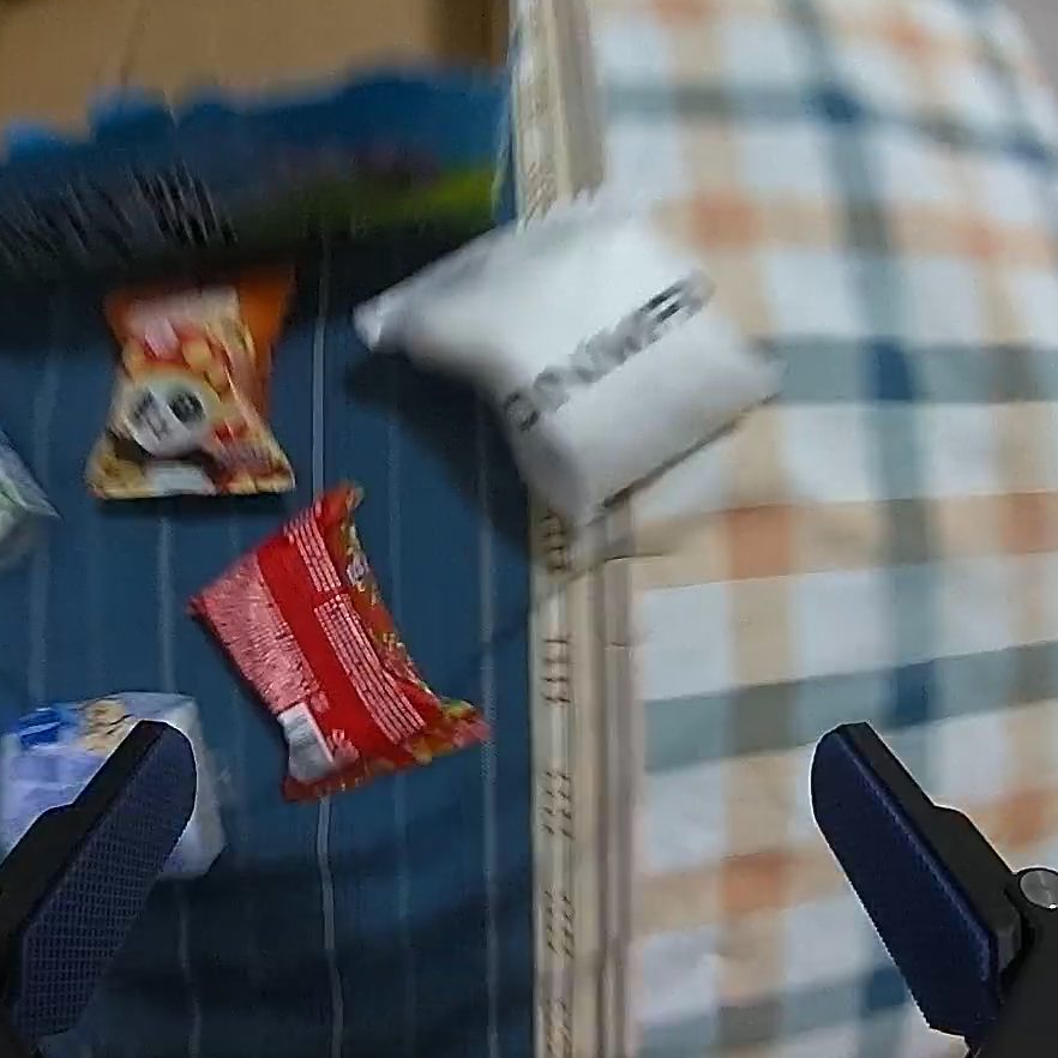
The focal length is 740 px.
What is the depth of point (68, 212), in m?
0.227
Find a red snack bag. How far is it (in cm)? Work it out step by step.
Position in the image: (299, 613)
Edge pixels: (267, 540), (391, 770)
Apparent size = √((391 - 267)² + (770 - 540)²) = 261 px
Real size ≈ 9.6 cm
Distance from the camera = focal length × real size / apparent size = 740 × 9.6 / 261 = 27.2 cm
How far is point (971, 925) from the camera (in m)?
0.061
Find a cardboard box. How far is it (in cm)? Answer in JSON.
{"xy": [232, 23], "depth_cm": 30.8}
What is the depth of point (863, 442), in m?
0.283
